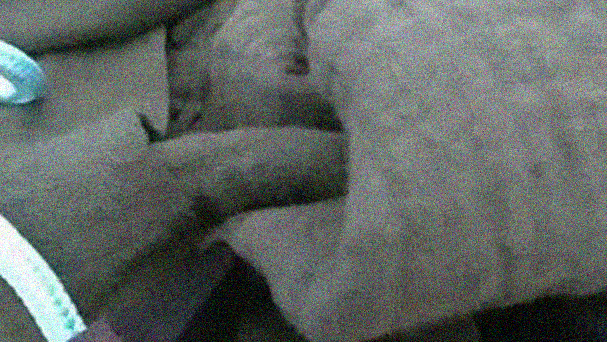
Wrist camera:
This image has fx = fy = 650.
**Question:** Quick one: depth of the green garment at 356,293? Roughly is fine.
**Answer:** 8 cm

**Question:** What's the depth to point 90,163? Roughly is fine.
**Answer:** 11 cm

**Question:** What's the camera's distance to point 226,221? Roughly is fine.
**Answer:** 11 cm

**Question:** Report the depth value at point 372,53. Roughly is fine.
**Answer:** 8 cm

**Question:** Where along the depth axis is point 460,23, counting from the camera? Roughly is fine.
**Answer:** 8 cm

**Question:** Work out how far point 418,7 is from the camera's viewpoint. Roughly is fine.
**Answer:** 8 cm

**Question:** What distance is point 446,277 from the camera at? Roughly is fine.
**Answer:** 8 cm

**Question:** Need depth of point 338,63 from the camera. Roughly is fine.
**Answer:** 9 cm

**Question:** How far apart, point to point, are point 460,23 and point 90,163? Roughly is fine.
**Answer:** 7 cm

